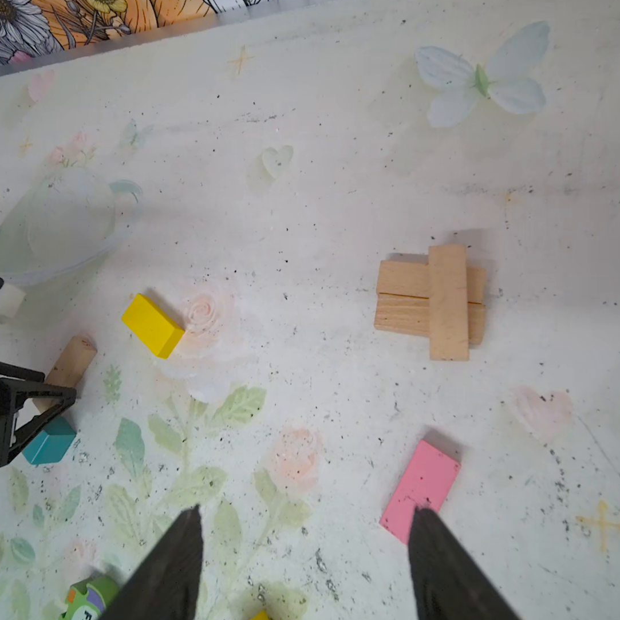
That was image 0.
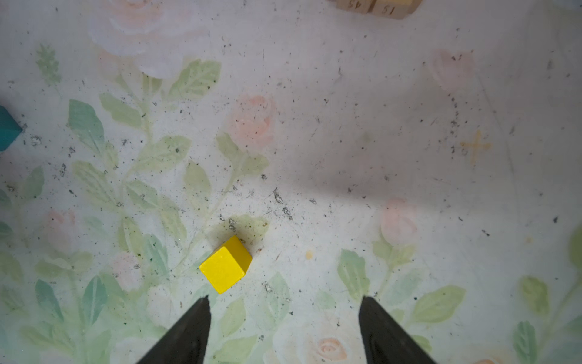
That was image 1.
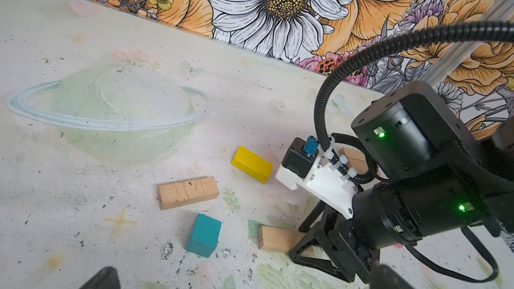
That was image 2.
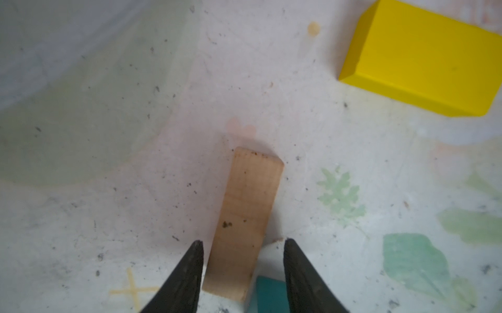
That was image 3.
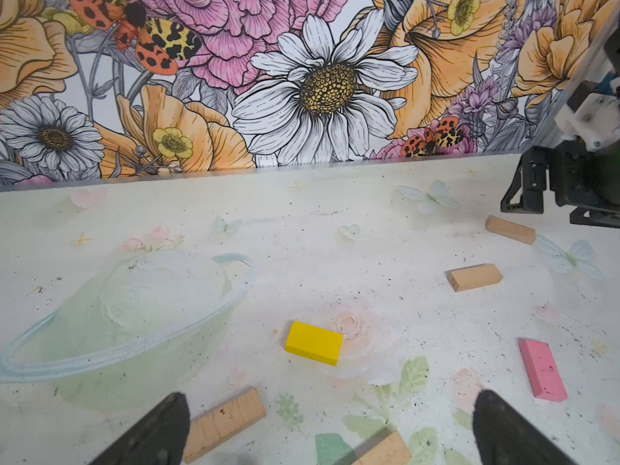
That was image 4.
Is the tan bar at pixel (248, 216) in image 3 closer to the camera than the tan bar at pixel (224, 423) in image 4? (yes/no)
Yes.

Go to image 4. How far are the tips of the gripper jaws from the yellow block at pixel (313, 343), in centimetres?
24.4 centimetres.

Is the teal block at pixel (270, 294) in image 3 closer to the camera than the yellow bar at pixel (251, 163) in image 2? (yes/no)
Yes.

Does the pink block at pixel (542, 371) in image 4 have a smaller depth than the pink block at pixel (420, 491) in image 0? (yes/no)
No.

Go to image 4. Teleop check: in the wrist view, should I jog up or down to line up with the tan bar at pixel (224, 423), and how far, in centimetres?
Down 17.6 centimetres.

